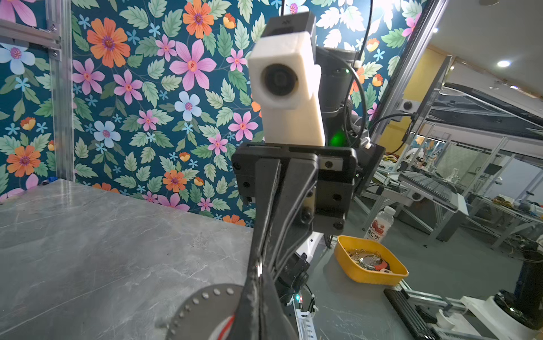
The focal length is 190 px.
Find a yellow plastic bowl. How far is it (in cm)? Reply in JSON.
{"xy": [355, 268], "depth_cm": 63.3}
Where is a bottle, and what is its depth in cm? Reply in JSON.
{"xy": [383, 221], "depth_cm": 82.7}
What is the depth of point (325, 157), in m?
0.16
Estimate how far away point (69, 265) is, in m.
0.42
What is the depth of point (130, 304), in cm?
39.1
